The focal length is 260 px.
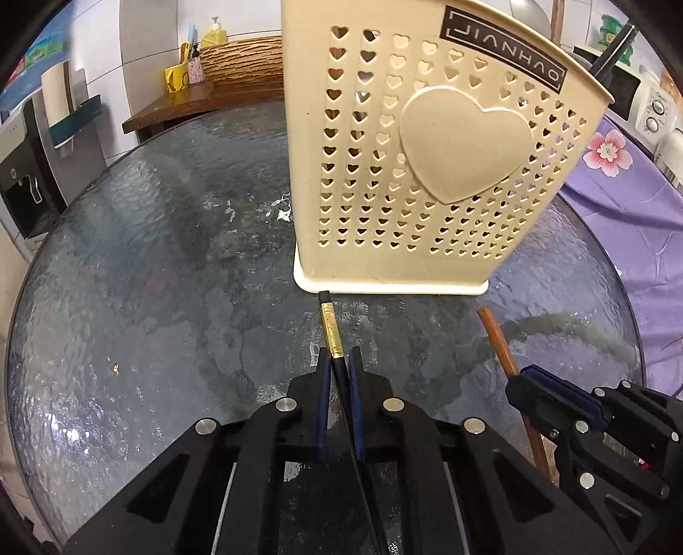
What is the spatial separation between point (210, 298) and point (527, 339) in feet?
0.703

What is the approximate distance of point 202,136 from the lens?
0.965 feet

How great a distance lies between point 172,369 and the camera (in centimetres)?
11.7

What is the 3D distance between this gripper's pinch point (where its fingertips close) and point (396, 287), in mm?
54

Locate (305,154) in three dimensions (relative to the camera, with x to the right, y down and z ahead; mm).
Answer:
(-13, -47, 85)

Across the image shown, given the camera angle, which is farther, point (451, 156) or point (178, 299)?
point (178, 299)

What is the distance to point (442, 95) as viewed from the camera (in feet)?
0.206

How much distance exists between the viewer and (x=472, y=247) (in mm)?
128

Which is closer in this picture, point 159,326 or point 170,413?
point 170,413

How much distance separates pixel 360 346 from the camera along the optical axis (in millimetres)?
138

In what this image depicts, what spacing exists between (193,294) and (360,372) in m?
0.116

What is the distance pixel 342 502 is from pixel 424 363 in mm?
85

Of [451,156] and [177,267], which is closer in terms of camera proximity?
[451,156]

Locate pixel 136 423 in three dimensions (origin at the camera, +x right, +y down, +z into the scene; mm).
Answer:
(-111, 74, 95)

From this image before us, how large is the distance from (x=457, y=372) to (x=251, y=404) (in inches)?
4.41

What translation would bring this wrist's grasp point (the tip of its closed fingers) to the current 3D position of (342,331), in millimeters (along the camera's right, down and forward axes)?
(1, -10, 12)

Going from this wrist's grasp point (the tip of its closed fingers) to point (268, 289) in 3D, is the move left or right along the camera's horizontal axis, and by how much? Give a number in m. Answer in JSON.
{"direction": "left", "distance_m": 0.043}

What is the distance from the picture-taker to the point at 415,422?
69 mm

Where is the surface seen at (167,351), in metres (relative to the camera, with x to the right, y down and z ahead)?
(-0.100, 0.037, 0.123)

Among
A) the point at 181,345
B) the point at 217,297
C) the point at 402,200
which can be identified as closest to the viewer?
the point at 402,200

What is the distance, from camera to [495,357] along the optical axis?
0.140m

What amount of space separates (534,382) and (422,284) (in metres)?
0.089

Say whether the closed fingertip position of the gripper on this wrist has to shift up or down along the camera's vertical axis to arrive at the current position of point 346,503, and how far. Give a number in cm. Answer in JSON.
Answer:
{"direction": "down", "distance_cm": 6.3}

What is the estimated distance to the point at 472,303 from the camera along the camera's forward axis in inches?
6.37

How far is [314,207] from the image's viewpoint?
0.349ft

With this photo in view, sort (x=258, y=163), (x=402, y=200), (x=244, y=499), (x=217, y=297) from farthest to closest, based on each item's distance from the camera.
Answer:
(x=258, y=163) > (x=217, y=297) > (x=402, y=200) > (x=244, y=499)

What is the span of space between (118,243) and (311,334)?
19.4 centimetres
